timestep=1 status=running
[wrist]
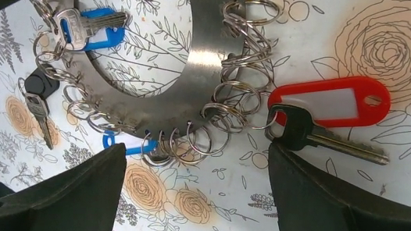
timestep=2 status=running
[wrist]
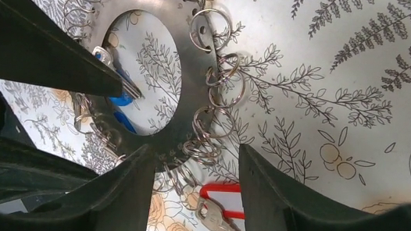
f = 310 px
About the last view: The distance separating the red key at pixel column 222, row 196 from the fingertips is 5.6 cm.
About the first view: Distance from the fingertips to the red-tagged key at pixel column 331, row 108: 6.4 cm.
